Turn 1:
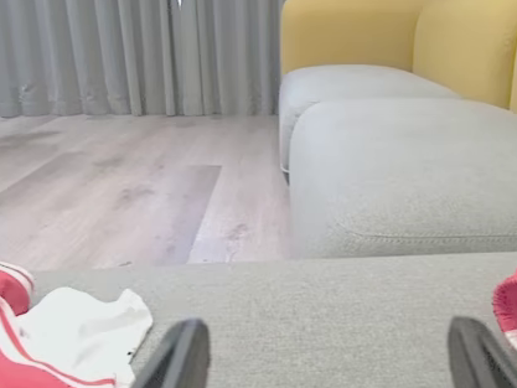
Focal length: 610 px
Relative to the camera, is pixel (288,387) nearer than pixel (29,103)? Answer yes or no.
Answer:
yes
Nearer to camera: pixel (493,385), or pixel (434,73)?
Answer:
pixel (493,385)
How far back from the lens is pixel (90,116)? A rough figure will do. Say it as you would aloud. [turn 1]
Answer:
three hundred eighty-one centimetres
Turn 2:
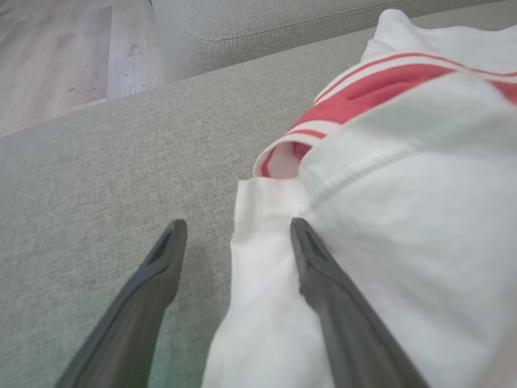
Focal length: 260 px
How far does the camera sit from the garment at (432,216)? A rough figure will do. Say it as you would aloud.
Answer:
seven centimetres
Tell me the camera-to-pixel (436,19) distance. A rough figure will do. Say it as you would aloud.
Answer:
twenty-six centimetres
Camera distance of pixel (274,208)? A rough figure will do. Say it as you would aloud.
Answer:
eleven centimetres
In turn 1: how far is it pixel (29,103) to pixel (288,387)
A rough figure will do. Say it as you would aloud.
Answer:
three hundred eighty-nine centimetres
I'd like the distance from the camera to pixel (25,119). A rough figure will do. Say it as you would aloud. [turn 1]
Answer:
three hundred seventy-one centimetres
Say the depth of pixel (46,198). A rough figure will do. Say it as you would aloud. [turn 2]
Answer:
thirteen centimetres
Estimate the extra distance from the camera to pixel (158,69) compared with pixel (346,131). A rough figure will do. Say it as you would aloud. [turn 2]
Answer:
ninety-seven centimetres
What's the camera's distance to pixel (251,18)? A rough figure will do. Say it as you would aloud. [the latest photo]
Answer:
thirty-seven centimetres
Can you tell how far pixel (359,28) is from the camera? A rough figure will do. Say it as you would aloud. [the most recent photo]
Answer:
forty centimetres
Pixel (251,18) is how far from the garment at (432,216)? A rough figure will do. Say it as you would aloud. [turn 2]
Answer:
forty centimetres
